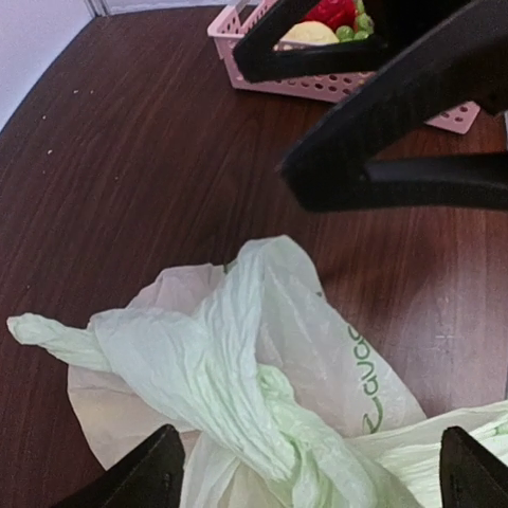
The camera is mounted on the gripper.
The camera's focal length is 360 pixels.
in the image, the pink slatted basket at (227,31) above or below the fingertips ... Above.
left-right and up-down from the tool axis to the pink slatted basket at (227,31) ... 9 cm left, then 18 cm up.
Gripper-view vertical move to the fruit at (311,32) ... Up.
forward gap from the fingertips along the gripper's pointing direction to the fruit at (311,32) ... 31 cm.
